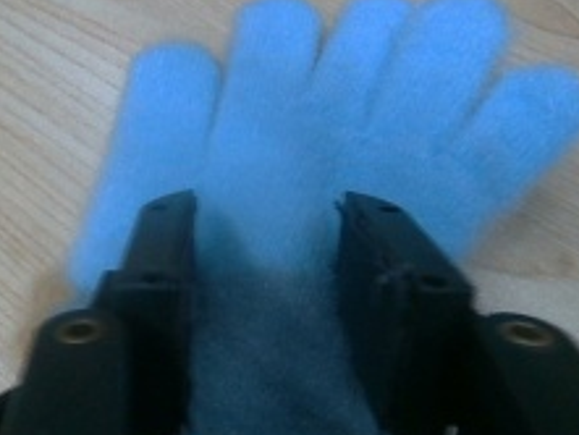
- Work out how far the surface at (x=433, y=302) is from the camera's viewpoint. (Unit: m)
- That's 0.073 m.
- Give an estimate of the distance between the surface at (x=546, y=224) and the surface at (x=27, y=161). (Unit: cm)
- Approximately 11.1 cm.
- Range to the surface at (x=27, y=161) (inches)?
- Roughly 4.7 in.
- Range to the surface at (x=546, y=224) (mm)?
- Looks like 126 mm.
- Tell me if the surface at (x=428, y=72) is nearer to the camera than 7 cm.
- no
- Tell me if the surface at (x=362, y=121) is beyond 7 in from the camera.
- no
